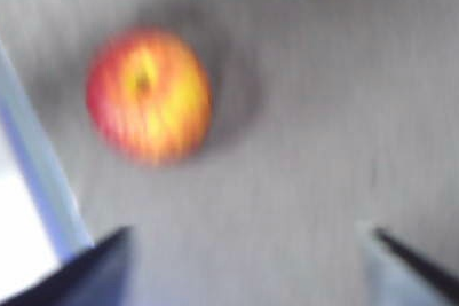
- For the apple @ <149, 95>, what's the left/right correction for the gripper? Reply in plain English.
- The side offset from the fingertips to the apple @ <149, 95> works out to 6.0 centimetres left.
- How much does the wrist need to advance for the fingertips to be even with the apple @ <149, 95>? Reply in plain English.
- Only counting the approach direction, the apple @ <149, 95> is forward of the fingertip plane by 17.5 centimetres.
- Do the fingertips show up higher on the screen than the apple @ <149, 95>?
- No.
